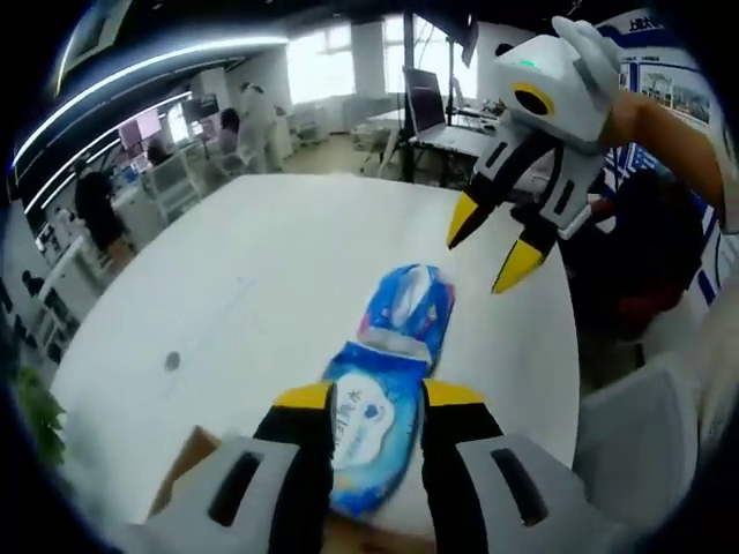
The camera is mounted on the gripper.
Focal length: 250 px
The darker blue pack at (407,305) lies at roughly 29 centimeters from the camera.
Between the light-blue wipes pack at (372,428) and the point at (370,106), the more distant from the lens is the point at (370,106).
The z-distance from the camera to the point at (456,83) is 126 centimeters.
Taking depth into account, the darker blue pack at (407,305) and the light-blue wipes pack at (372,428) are 15 centimeters apart.
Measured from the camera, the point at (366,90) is 363 centimeters away.
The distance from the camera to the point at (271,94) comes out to 340 centimeters.
